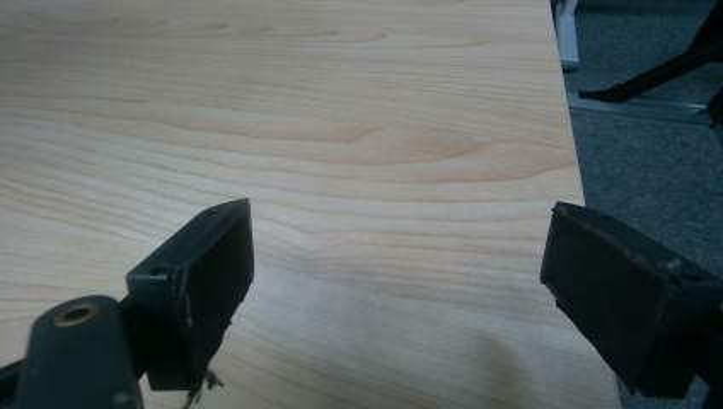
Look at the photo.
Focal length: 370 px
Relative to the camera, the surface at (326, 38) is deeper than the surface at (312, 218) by 9.7cm.
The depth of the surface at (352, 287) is 12.9cm.
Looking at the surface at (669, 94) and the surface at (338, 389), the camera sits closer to the surface at (338, 389).
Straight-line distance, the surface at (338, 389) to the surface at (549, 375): 6.2cm.
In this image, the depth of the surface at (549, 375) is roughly 10.8cm.
